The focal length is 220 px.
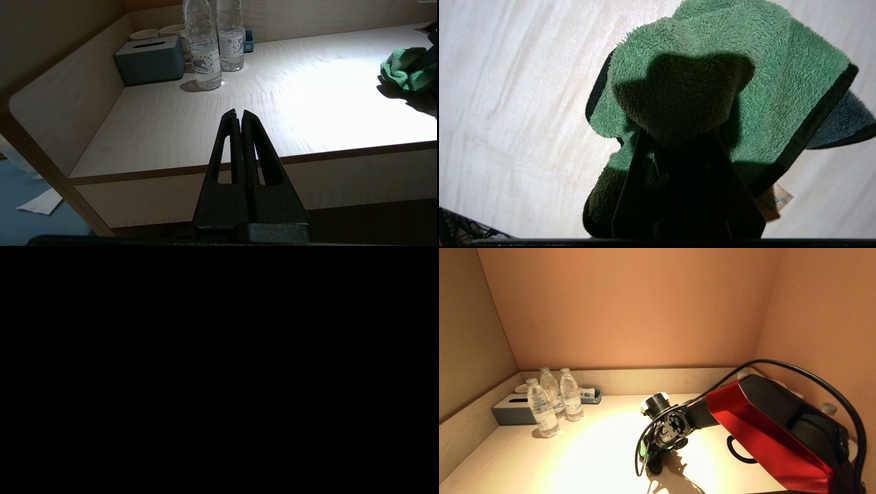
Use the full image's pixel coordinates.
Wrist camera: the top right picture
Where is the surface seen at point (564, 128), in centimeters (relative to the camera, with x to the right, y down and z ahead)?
(-7.2, 0.3, 17.0)

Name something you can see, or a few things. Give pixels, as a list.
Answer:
- cloth (698, 79)

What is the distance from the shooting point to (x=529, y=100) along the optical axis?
0.554ft

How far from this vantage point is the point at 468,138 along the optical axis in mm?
177

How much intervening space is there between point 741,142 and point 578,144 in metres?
0.120

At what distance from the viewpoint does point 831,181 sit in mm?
163

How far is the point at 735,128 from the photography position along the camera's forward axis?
0.115m

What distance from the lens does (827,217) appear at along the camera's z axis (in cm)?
16.6

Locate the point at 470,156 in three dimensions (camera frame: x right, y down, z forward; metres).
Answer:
(-0.154, 0.027, 0.179)

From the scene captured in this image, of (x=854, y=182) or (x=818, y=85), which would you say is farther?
(x=854, y=182)

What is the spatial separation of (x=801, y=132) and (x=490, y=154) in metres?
0.219

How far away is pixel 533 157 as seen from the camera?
17.5 centimetres

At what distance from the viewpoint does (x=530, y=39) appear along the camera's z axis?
0.534 feet

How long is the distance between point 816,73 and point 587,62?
141 mm

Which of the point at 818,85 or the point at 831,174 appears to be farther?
the point at 831,174

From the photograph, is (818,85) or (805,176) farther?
(805,176)

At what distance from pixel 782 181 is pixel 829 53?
10.2 centimetres

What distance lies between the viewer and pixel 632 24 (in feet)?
0.514
